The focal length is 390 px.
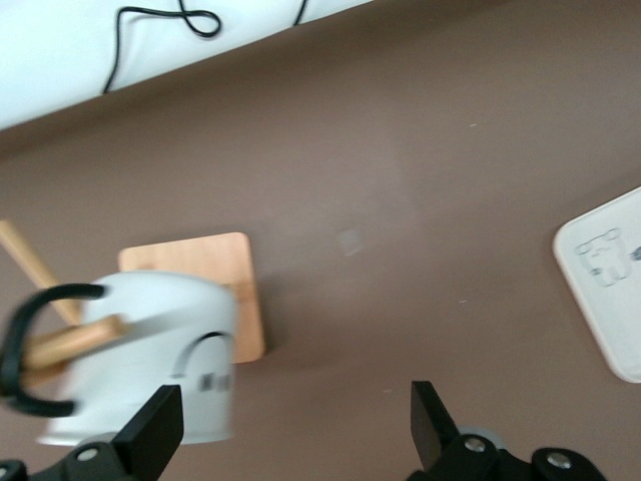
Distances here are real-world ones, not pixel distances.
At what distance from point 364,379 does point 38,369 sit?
374 millimetres

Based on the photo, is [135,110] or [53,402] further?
[135,110]

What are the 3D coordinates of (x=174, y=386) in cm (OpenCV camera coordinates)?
(-5.6, 5.3, 14.5)

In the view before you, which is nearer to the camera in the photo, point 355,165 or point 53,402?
point 53,402

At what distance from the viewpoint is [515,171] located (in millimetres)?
492

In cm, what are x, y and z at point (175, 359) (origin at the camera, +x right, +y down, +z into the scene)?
(-7.6, 5.8, 19.8)

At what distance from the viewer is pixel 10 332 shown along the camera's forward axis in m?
0.165

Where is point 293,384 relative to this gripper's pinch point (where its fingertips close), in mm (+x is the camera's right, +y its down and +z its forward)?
(-27, 112, 319)

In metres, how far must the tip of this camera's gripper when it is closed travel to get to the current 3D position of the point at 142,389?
0.081

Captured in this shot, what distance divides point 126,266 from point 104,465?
0.427m

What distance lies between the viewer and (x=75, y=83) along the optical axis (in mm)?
496

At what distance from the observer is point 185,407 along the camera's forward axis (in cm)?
19.4

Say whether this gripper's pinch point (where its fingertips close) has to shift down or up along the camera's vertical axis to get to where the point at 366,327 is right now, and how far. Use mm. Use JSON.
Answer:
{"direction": "down", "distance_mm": 41}

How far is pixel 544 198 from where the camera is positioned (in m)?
0.490

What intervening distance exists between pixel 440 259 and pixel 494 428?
0.222 m

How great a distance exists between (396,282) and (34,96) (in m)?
0.520

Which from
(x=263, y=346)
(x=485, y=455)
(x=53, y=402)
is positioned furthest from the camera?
(x=263, y=346)

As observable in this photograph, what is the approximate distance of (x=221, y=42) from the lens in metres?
0.498

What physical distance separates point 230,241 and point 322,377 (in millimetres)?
204

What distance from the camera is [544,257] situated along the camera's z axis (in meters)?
0.488

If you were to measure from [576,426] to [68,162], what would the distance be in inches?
28.47

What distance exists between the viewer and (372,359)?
48.4cm

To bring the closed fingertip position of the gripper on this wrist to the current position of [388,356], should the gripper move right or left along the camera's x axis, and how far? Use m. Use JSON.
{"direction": "right", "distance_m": 0.091}

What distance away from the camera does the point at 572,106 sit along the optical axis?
49.4 cm

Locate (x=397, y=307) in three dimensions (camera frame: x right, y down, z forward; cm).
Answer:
(9.2, 7.8, 48.6)

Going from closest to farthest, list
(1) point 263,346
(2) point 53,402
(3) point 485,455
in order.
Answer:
(3) point 485,455
(2) point 53,402
(1) point 263,346
